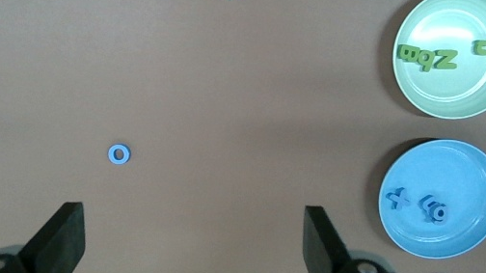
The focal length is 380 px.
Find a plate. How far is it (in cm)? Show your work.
Pixel: (449, 170)
Edges: (441, 140), (441, 258)
Span in the image = 258 - 140 = 118 px
Actual span ≈ 19.7 cm
Depth = focal length × actual span / span in the image = 380 × 19.7 / 118 = 63.4 cm
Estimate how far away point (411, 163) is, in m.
0.59
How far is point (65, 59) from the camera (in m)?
0.58
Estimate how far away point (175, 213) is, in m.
0.61
